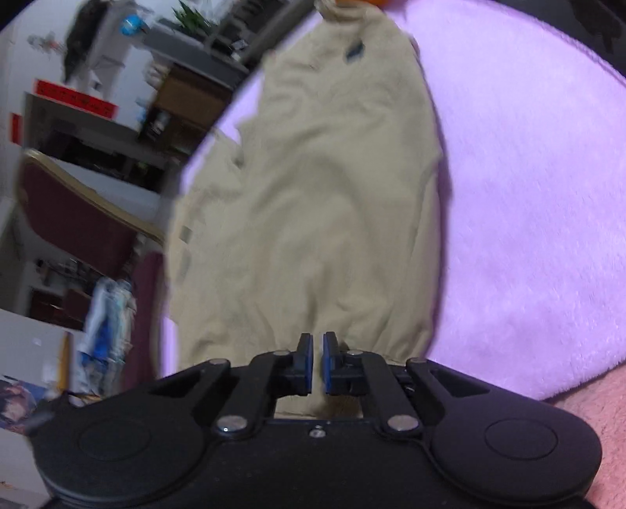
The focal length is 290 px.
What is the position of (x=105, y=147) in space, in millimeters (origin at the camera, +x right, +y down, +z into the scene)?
(-3080, -1768, 3065)

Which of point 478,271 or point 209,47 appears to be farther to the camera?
point 209,47

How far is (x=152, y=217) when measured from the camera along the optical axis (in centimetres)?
332.7

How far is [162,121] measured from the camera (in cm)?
197.3

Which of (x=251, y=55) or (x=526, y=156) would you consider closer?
(x=526, y=156)

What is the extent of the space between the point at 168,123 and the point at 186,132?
0.185m

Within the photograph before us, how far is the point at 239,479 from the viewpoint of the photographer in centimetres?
4.1

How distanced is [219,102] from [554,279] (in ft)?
8.038

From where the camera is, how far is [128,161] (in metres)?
3.548

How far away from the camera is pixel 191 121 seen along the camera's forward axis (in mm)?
2025

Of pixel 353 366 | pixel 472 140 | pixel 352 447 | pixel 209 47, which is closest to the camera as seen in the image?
pixel 352 447

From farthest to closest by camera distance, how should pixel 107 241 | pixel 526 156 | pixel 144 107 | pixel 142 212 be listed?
pixel 142 212 > pixel 144 107 > pixel 107 241 > pixel 526 156

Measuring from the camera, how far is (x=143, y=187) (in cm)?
354.6

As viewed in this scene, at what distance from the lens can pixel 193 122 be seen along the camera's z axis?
6.677 feet

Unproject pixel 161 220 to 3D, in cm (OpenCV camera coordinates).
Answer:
(-172.5, -54.7, 282.2)

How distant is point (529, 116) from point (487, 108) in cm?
2.9

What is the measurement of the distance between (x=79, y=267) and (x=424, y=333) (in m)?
5.418

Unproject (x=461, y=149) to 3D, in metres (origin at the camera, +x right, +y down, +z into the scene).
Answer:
(0.086, -0.072, 0.149)

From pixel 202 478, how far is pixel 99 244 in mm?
851

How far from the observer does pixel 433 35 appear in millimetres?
176

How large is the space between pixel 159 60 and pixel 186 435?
2616 mm

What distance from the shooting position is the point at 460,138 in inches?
5.90

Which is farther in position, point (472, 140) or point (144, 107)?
point (144, 107)
